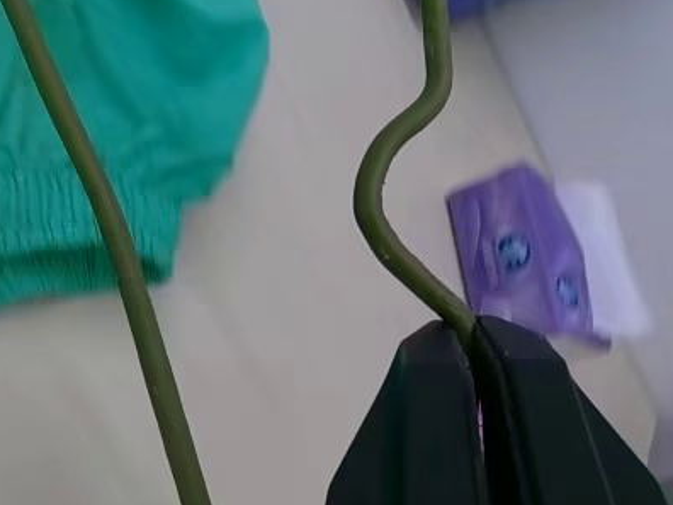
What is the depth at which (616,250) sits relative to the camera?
45.8 cm

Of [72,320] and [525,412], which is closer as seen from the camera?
[525,412]

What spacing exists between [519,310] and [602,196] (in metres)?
0.13

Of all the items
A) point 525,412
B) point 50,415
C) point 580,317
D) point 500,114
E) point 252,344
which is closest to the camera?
point 525,412

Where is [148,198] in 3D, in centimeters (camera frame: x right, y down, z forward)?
(-5.9, -1.7, 22.1)

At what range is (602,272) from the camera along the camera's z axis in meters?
0.44

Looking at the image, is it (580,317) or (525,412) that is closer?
(525,412)

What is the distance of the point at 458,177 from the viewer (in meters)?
0.49

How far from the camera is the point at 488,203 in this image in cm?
43.5

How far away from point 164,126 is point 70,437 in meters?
0.10

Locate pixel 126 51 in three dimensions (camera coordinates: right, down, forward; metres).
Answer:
(-0.072, -0.070, 0.241)

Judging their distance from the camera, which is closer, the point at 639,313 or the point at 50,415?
the point at 50,415

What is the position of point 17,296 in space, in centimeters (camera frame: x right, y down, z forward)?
(-8.5, 1.2, 18.7)

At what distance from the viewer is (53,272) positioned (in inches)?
7.64

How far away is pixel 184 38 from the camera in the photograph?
25.1 cm

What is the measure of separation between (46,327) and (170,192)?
0.06 metres

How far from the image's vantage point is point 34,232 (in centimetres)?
18.6

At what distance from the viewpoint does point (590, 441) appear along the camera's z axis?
6.7 centimetres

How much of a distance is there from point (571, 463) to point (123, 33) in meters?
0.23

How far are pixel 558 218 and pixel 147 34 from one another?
0.940 feet

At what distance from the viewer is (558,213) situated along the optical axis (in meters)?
0.43

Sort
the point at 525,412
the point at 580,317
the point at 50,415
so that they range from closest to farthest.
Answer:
the point at 525,412
the point at 50,415
the point at 580,317

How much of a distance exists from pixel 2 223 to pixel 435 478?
15.5 cm
